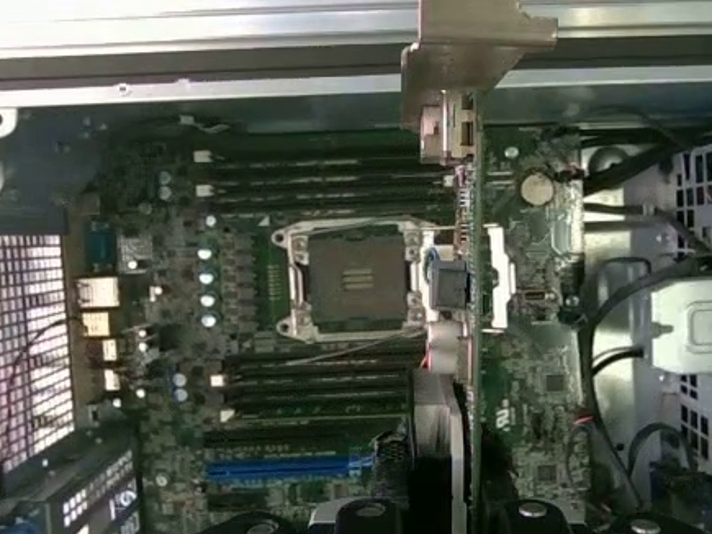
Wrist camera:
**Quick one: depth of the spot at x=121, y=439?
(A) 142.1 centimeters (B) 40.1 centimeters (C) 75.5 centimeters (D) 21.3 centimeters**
(B) 40.1 centimeters

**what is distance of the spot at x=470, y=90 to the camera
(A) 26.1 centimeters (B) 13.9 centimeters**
(B) 13.9 centimeters

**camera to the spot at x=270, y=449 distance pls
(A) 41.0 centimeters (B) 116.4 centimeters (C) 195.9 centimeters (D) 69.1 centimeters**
(A) 41.0 centimeters

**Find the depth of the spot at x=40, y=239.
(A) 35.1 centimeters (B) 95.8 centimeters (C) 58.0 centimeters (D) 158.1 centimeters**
(A) 35.1 centimeters

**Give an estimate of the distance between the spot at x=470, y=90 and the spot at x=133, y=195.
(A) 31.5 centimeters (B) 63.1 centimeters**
(A) 31.5 centimeters

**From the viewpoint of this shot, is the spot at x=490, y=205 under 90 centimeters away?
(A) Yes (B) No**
(A) Yes

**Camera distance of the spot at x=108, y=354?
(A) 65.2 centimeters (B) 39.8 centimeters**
(B) 39.8 centimeters

